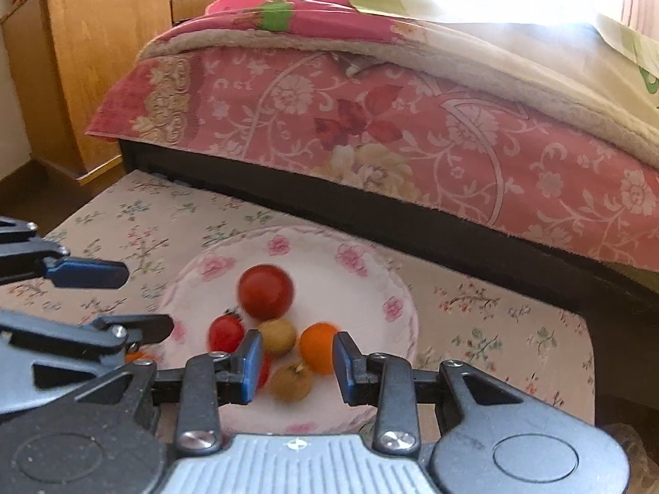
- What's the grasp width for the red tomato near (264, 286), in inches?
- 1.6 in
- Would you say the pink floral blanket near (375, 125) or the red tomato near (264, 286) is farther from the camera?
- The pink floral blanket
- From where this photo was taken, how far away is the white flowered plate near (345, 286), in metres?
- 0.269 m
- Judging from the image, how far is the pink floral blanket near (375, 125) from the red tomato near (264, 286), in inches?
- 6.5 in
